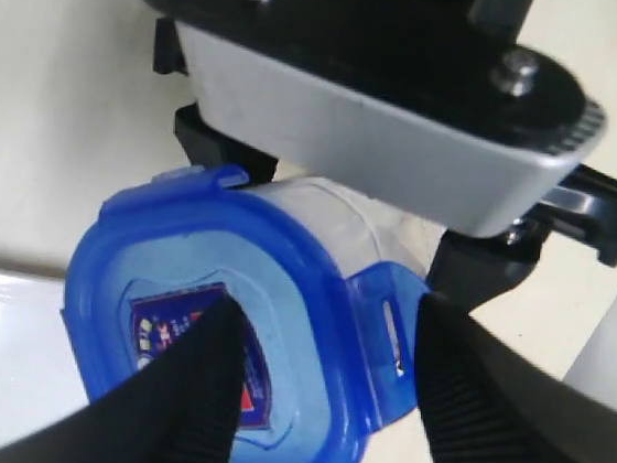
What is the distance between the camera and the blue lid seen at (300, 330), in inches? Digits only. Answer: 4.5
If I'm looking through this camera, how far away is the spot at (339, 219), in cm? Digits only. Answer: 12.7
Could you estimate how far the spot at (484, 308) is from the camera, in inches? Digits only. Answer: 16.2
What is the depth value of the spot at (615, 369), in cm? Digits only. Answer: 47.0
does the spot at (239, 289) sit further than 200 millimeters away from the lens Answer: no
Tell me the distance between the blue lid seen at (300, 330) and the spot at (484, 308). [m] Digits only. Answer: 0.328
